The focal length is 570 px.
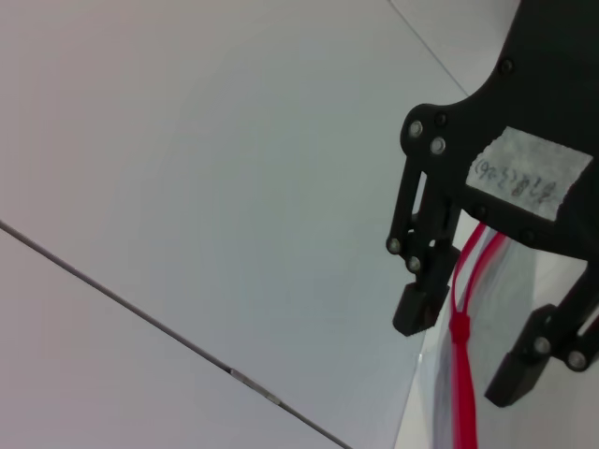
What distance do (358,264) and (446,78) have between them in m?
0.25

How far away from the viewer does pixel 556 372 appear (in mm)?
388

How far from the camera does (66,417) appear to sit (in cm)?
31.2

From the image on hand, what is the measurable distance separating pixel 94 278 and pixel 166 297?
0.05m

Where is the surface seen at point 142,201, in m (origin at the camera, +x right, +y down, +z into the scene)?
(-0.094, -0.016, 0.358)

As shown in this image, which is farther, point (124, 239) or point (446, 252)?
point (124, 239)

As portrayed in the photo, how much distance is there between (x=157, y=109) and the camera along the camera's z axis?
1.229 ft

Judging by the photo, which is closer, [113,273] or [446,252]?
[446,252]

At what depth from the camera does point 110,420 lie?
1.068 feet

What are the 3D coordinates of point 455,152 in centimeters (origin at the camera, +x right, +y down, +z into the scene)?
(4.9, -2.3, 17.2)

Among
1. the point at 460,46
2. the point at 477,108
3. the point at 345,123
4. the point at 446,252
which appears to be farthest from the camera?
the point at 460,46

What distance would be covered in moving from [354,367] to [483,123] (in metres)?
0.31

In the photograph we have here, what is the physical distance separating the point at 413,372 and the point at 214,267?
0.673 ft

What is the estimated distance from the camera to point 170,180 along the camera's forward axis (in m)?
0.37

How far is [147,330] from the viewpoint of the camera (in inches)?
13.64

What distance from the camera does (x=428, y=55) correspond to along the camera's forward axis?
58.3 cm

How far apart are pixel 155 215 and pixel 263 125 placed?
116 mm

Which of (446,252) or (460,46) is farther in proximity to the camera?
(460,46)

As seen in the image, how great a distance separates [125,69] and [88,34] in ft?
0.10

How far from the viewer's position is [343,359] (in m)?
0.44

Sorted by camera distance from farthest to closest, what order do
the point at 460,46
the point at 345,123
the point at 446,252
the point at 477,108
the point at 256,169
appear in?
the point at 460,46
the point at 345,123
the point at 256,169
the point at 446,252
the point at 477,108

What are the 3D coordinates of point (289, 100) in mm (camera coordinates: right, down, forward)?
(-3, -100, 449)

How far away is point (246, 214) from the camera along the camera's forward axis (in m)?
0.40
